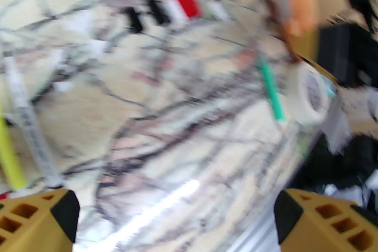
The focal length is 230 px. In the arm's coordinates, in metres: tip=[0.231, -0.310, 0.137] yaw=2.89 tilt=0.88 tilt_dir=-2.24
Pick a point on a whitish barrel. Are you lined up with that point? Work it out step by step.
Whitish barrel: pixel (26, 119)
Spot straight below the gripper: (106, 178)
Offset right in the picture ≈ -0.082 m
Offset up in the picture ≈ 0.046 m
Picture right, in the arm's axes = (cos(yaw), sin(yaw)) = (cos(2.89), sin(2.89)) = (-0.969, 0.249)
Picture up, in the arm's axes = (-sin(yaw), cos(yaw)) = (-0.249, -0.969)
Move = offset right × picture right + offset up × picture up = -0.082 × (-0.969, 0.249) + 0.046 × (-0.249, -0.969) = (0.068, -0.065) m
New position = tip + move = (0.231, -0.310) + (0.068, -0.065) = (0.299, -0.375) m
Length of the move = √(0.068² + (-0.065)²) = 0.094 m
Lined up (within 0.02 m)? 0.094 ≥ 0.02, so no
